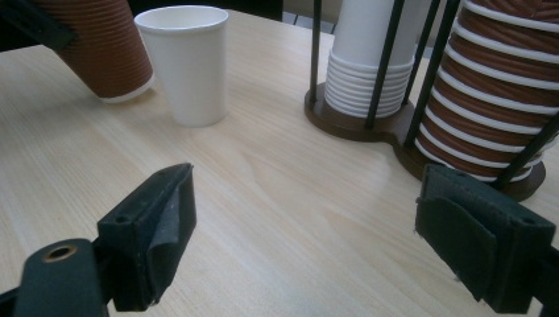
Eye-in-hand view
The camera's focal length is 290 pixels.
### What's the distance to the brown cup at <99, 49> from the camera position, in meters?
Around 0.250 m

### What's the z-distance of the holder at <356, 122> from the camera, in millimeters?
Around 256 mm

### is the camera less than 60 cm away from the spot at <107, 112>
Yep

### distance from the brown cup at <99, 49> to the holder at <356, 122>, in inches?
Around 9.3 in

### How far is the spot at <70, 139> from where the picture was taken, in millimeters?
Around 252 mm

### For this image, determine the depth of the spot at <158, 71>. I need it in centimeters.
Around 23.9 cm

